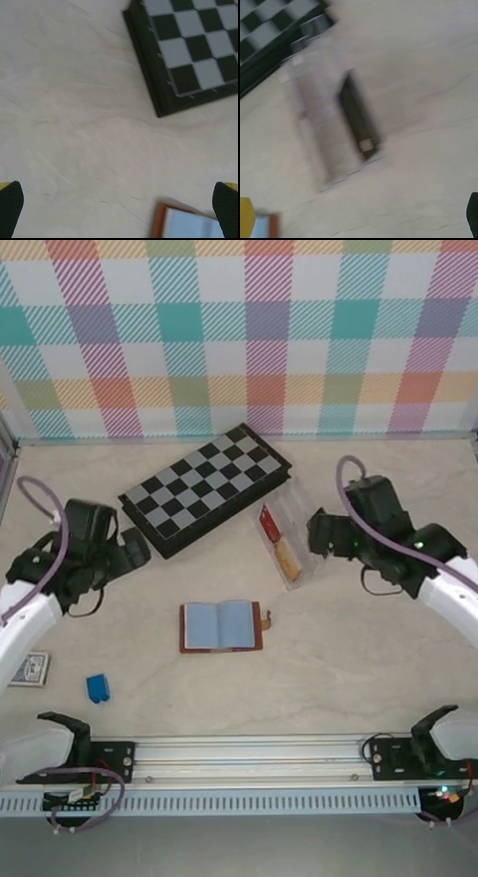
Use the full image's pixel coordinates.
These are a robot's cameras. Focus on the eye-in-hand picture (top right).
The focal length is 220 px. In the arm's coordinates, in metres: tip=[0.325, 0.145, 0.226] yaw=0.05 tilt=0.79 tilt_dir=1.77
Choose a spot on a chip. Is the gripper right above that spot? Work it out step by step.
Chip: pixel (360, 122)
Where the gripper would land: (384, 201)
Error right in the picture ≈ -0.016 m
Error up in the picture ≈ 0.077 m
Picture right, in the arm's axes = (cos(yaw), sin(yaw)) = (cos(0.05), sin(0.05)) = (0.999, 0.050)
Picture up, in the arm's axes = (-sin(yaw), cos(yaw)) = (-0.050, 0.999)
Move = error right * picture right + error up * picture up = -0.016 * (0.999, 0.050) + 0.077 * (-0.050, 0.999) = (-0.020, 0.076) m
Goal = tip + move = (0.325, 0.145) + (-0.020, 0.076) = (0.305, 0.221) m
Length of the move = sqrt((-0.020)^2 + 0.076^2) = 0.079 m
Lined up (within 0.02 m)? 0.079 >= 0.02, so no
